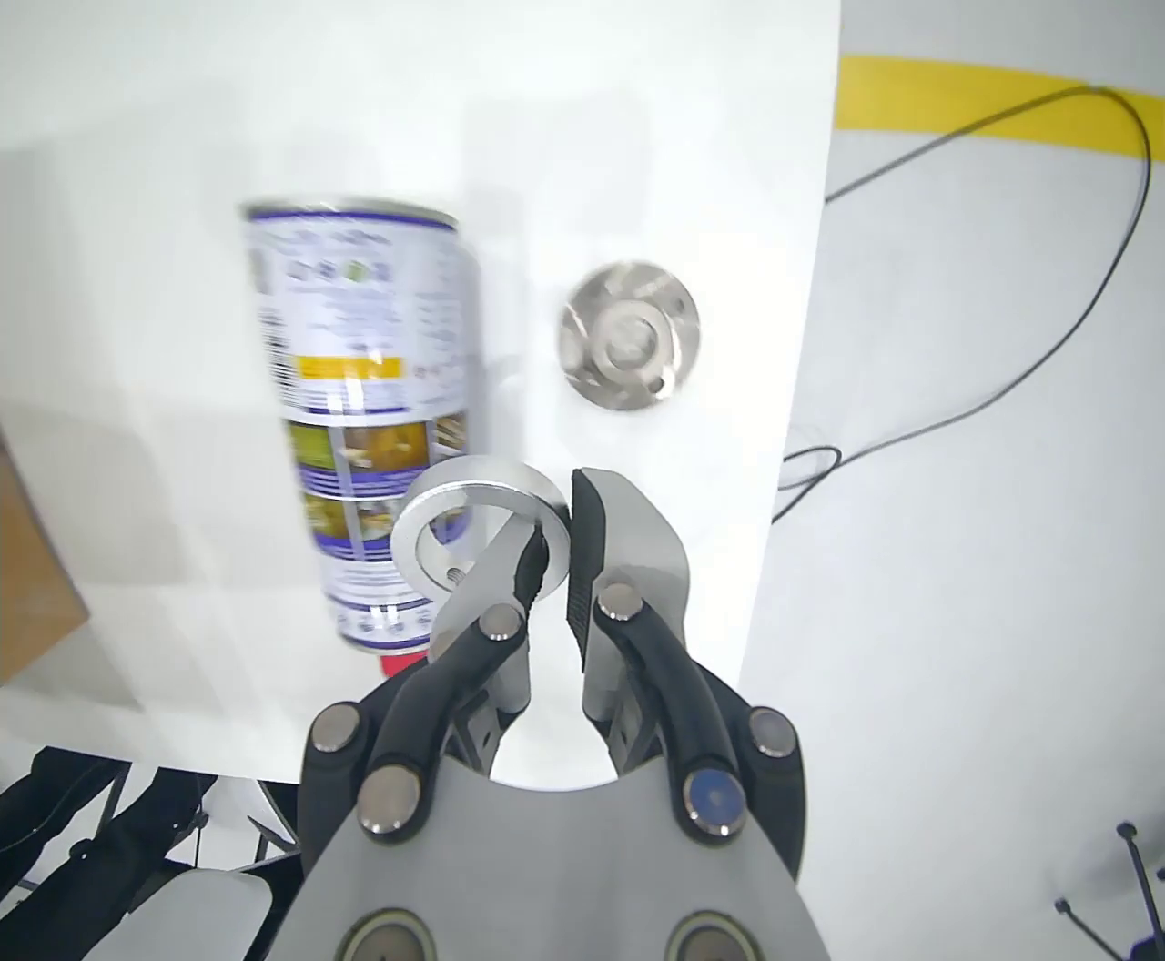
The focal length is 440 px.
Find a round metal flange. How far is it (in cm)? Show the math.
Pixel: (631, 334)
Edge pixels: (628, 262), (628, 411)
Size in the image = 411 - 262 = 149 px
Physical size ≈ 5.8 cm
Distance from the camera = focal length * physical size / size in the image = 440 * 5.8 / 149 = 17.1 cm
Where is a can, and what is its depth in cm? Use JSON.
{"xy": [363, 364], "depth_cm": 13.0}
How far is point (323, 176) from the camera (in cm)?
16.1
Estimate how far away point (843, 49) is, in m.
0.552
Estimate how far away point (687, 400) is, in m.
0.191
